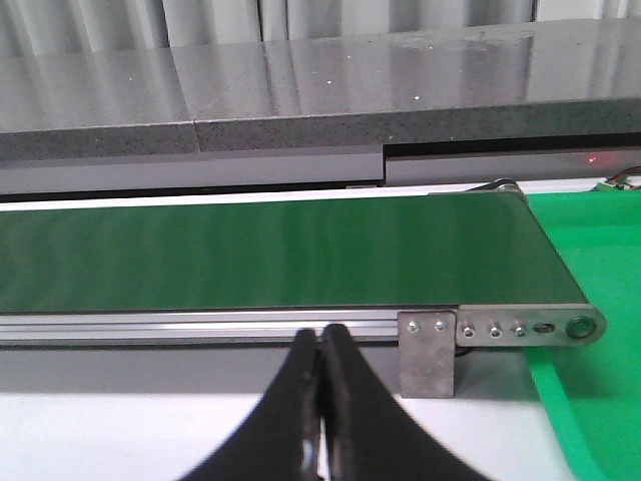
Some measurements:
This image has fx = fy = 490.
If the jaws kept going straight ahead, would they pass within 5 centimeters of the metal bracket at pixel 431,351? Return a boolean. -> false
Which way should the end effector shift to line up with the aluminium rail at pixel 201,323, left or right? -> left
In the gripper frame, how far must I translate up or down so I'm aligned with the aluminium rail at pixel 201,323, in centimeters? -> down 9.6 centimeters
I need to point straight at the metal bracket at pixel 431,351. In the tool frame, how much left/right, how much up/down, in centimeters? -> right 6.6 centimeters, down 10.7 centimeters
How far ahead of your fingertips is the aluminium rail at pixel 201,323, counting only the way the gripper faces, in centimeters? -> 17.6 centimeters
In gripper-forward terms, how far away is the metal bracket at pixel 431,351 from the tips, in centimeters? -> 16.2 centimeters
